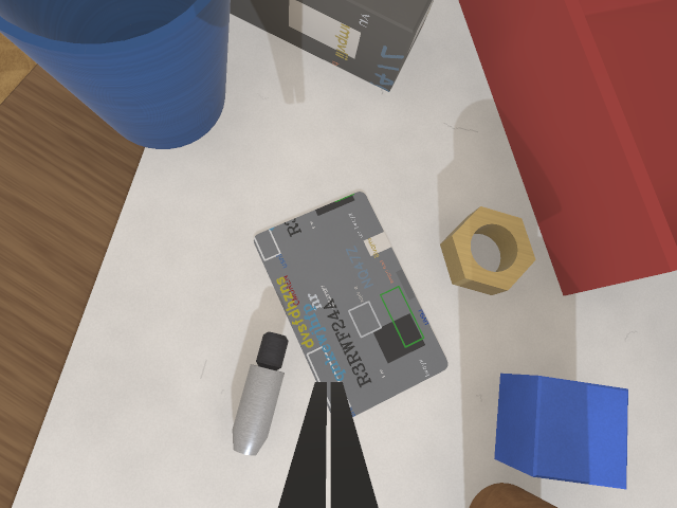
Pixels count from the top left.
Input: I need to know which is nearer the camera, the cup at x=135, y=74 or pixel x=88, y=362.
Output: the cup at x=135, y=74
Input: Estimate depth: the plug at x=259, y=396.
Output: ~19.3 cm
Input: What's the depth to pixel x=480, y=341?
Output: ~22.1 cm
Input: Compute the depth difference, the nut at x=506, y=242 minus pixel x=591, y=429.
Output: ~3.9 cm
Input: How far off is the block at x=563, y=430 from whoever took this picture?
Output: ~18.2 cm
Input: Is pixel x=287, y=466 nearer the camera than pixel x=465, y=163, or is it the reverse?
Output: pixel x=287, y=466
Input: need distance the nut at x=506, y=242 to the block at x=563, y=430
Output: ~7.9 cm
Input: The card at x=350, y=303: more than 10 cm from the lens or not? Write 1 for yes and 0 for no.
Output: 1
